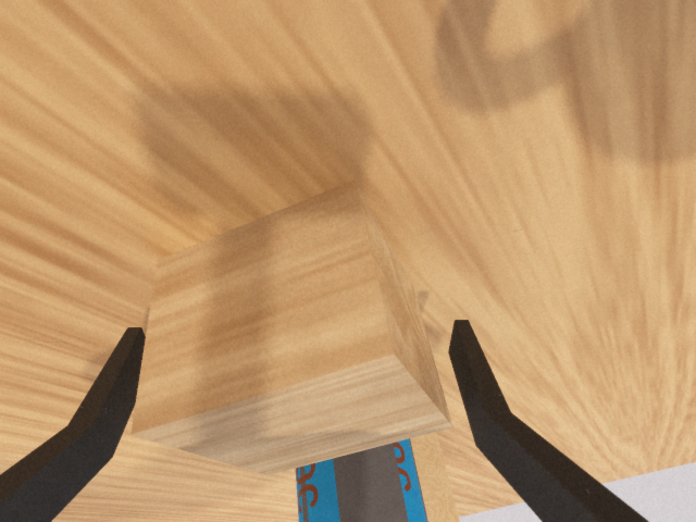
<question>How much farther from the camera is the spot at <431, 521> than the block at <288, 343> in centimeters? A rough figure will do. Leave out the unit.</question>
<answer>15</answer>
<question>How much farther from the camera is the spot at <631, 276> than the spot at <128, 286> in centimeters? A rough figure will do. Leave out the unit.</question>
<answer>4</answer>
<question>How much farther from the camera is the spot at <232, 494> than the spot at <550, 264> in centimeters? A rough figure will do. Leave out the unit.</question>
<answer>20</answer>
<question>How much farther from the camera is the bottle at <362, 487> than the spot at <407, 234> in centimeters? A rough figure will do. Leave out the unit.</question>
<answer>3</answer>
